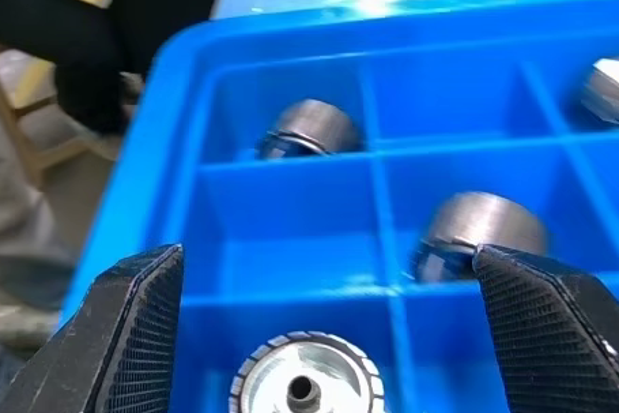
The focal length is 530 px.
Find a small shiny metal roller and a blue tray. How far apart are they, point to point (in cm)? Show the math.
Small shiny metal roller: pixel (313, 126), depth ≈ 16.7 cm
Blue tray: pixel (305, 220), depth ≈ 16.5 cm
Difference across the image ≈ 3.0 cm
Depth difference = 16.7 − 16.5 = 0.2 cm
Distance = √(difference across the image² + depth difference²) = √(3.0² + 0.2²) = 3.0 cm
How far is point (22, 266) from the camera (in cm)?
88.3
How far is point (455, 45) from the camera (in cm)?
17.3
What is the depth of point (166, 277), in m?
0.09
